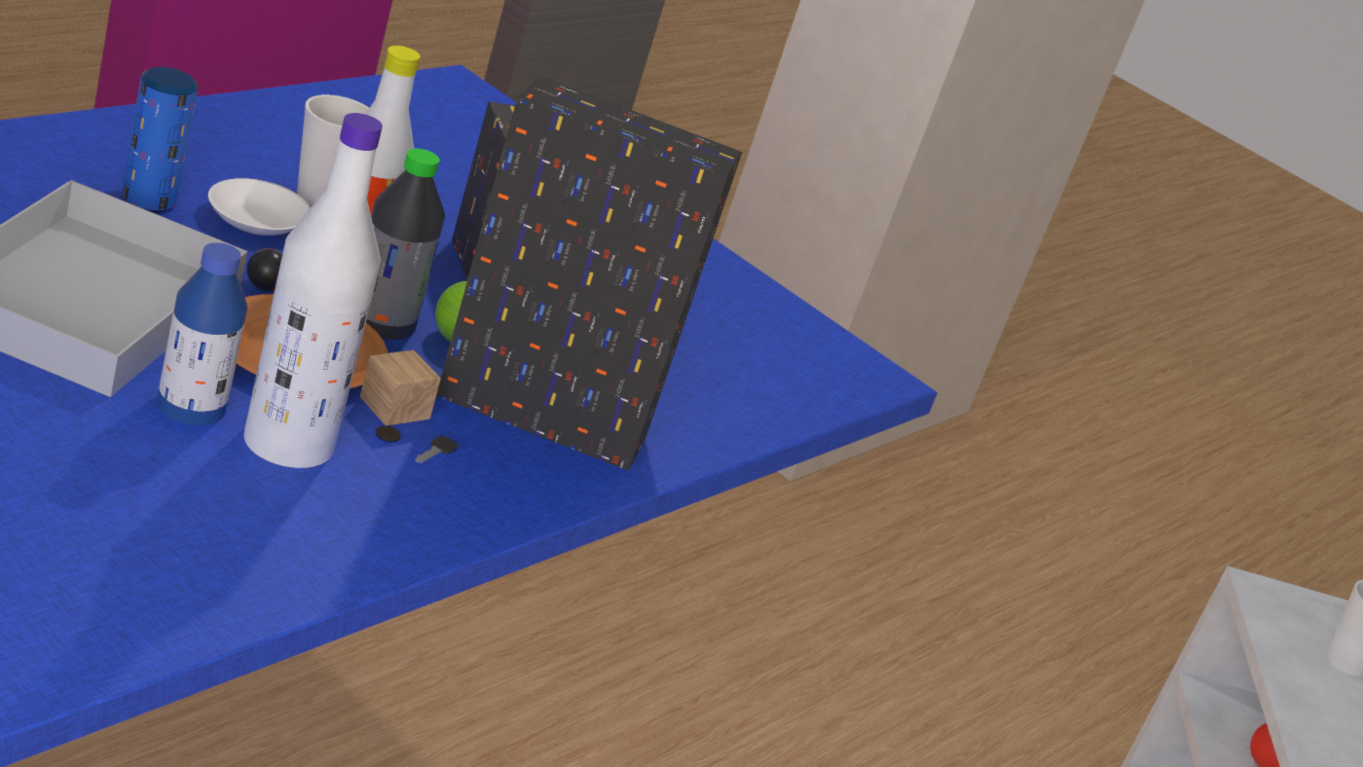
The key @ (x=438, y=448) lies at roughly 5.7ft from the camera.
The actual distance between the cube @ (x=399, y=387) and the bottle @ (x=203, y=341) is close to 0.6ft.
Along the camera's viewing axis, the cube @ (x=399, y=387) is 5.7ft out.
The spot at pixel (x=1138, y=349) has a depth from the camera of 15.0ft.
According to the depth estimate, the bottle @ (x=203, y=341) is 5.3ft from the camera.
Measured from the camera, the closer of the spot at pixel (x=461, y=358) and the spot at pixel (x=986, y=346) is the spot at pixel (x=461, y=358).
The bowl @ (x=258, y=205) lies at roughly 6.6ft from the camera.
